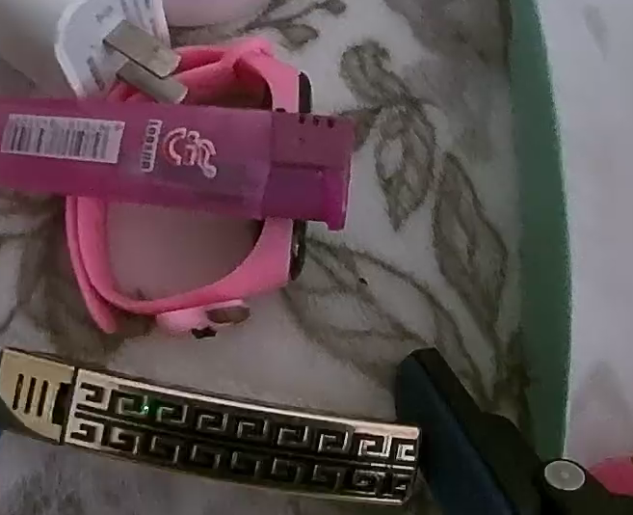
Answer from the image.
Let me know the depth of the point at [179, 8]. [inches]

around 4.8 inches

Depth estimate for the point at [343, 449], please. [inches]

around 4.1 inches

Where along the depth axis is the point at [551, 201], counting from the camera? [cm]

around 11.1 centimetres

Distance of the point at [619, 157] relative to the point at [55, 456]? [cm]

around 15.3 centimetres

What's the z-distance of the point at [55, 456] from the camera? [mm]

around 116 millimetres

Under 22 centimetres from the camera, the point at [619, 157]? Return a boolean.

true

